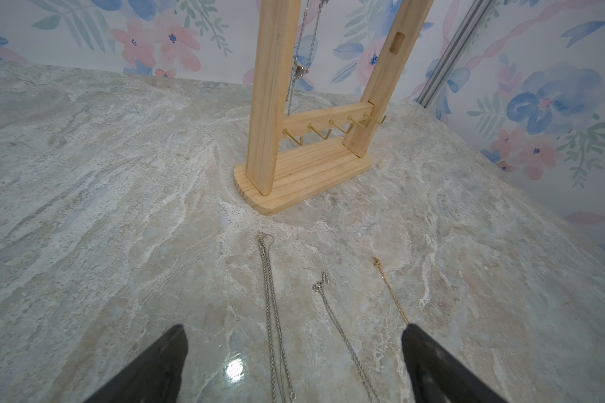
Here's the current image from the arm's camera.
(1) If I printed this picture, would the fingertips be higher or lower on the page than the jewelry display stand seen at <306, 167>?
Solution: lower
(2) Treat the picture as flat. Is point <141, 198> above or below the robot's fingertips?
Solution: above
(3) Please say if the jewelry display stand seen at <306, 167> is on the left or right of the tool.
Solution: right
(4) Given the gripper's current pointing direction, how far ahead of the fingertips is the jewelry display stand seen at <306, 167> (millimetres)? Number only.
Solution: 275
